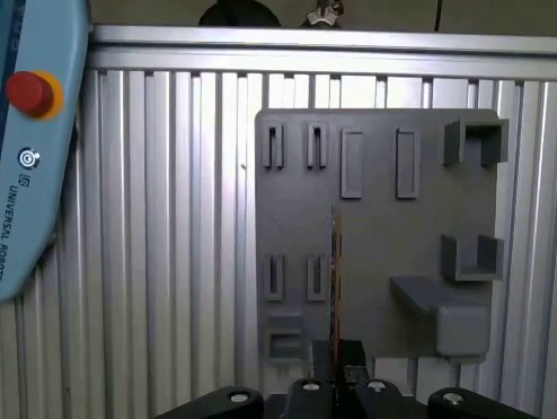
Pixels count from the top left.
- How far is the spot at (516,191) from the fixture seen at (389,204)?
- Around 115 mm
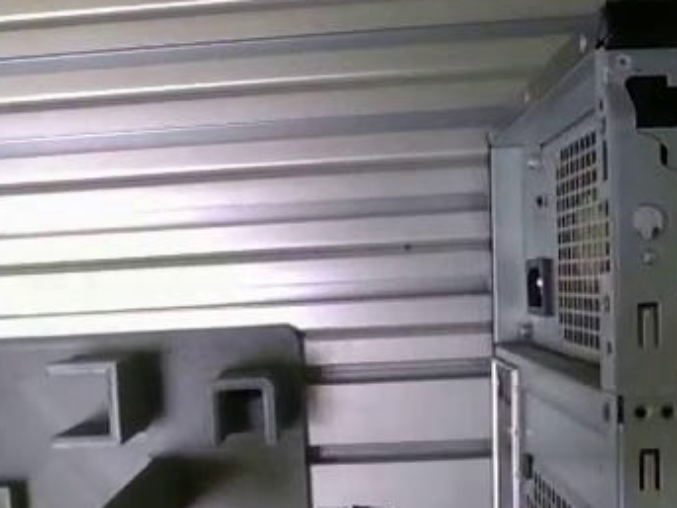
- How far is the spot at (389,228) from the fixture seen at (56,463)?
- Around 200 mm
